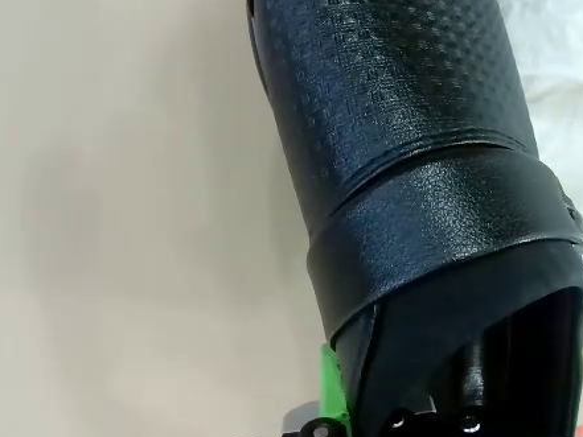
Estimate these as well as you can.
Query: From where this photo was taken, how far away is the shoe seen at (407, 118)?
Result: I'd estimate 10.2 cm.
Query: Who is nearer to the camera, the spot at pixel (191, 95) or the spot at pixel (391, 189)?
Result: The nearer one is the spot at pixel (391, 189).
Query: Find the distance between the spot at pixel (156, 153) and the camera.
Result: That's 33.3 cm.
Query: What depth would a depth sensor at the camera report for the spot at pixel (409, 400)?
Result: The camera is 10.3 cm from the spot at pixel (409, 400).
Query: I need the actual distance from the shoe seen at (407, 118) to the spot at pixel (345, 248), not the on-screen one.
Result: They're about 3.2 cm apart.
